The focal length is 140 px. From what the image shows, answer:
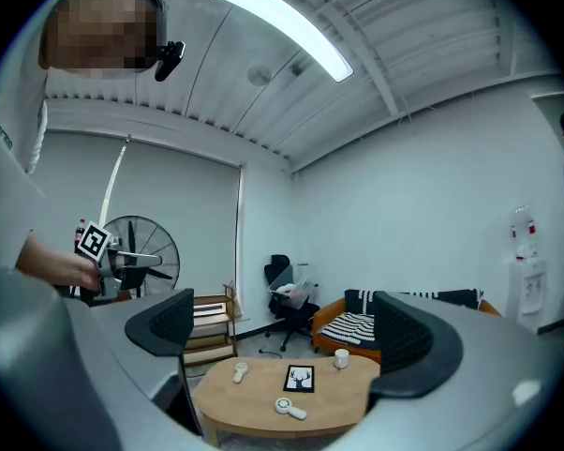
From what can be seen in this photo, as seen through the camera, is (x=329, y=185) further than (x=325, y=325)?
Yes

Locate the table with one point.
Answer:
[258, 402]

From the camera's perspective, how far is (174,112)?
51.48 inches

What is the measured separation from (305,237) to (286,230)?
35.8 centimetres

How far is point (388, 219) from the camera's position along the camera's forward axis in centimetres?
143.0

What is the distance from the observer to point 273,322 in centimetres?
186.3

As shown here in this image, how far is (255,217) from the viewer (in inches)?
79.46

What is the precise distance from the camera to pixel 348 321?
1280mm

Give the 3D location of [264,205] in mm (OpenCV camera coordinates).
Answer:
(-265, -302, 2153)

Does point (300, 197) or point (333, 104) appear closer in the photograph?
point (333, 104)

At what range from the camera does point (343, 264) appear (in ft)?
5.911

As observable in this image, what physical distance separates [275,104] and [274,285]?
2.317m

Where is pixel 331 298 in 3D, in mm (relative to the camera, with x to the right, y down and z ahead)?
(706, 1049, 1854)

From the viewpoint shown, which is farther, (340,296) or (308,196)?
(308,196)

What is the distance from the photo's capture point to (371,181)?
63.75 inches

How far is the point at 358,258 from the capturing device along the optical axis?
165.9 cm

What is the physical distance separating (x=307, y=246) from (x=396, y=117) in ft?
7.330

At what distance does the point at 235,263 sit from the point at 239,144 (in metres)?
1.727
